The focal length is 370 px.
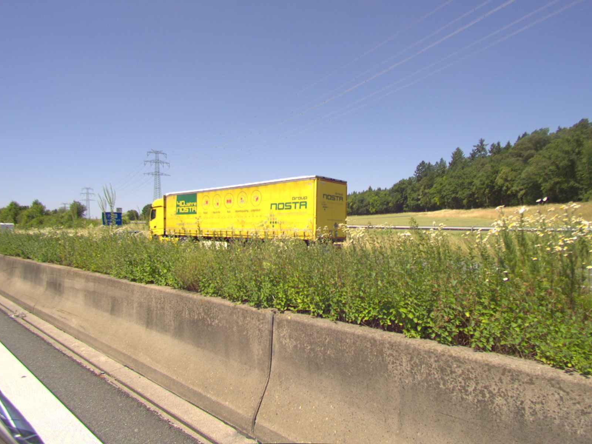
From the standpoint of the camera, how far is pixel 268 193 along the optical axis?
19.2 m

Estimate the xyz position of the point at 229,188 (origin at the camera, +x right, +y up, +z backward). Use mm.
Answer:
(-3805, 1887, -21193)

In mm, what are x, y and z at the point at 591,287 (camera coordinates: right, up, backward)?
(7843, -1677, -9848)

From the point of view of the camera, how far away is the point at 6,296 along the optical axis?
8075 mm

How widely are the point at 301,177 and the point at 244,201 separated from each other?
4254 mm

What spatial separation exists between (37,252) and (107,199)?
5.47 feet

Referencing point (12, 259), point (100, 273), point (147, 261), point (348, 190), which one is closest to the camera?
point (147, 261)

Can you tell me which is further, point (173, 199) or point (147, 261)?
point (173, 199)

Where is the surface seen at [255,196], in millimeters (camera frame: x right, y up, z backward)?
(-2179, 1357, -19781)

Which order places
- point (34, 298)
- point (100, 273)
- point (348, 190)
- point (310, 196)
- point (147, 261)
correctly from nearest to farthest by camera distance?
point (147, 261) < point (100, 273) < point (34, 298) < point (348, 190) < point (310, 196)

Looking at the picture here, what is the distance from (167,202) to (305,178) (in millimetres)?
13032

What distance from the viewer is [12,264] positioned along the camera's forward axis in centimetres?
850

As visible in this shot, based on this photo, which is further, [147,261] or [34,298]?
[34,298]

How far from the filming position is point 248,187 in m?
20.1

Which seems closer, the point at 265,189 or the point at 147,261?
the point at 147,261

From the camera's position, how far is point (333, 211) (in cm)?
1628

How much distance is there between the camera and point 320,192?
55.1 feet

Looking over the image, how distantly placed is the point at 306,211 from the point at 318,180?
1526 mm

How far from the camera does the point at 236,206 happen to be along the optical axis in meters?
20.9

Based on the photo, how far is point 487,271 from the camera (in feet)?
9.97

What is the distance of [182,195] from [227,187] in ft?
15.5

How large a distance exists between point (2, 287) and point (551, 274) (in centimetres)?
1055

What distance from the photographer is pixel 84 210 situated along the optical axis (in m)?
75.4
